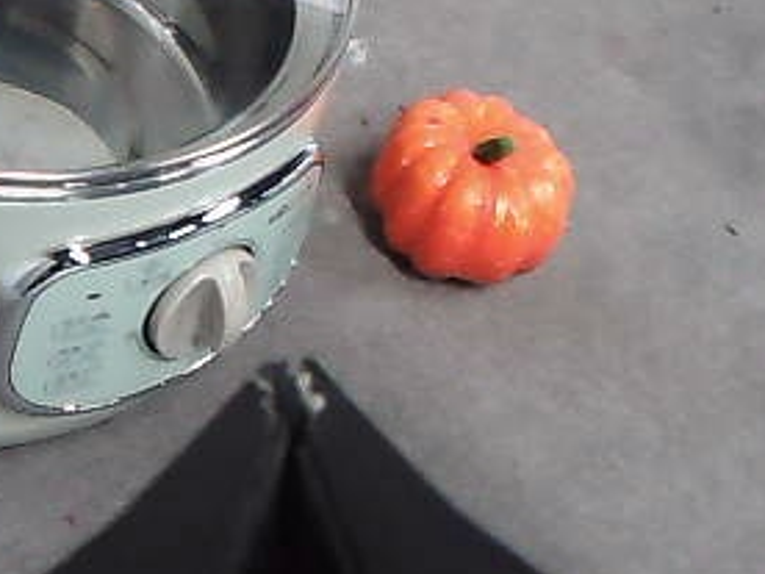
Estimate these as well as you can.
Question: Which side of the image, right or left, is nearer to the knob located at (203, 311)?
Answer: left

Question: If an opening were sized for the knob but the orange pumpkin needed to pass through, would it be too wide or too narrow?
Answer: too narrow

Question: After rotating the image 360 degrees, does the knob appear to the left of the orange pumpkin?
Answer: yes

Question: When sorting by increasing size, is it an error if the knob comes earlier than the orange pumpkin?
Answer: no

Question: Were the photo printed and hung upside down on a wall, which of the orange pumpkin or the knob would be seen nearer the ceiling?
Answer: the knob

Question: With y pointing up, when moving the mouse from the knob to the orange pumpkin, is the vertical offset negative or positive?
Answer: positive

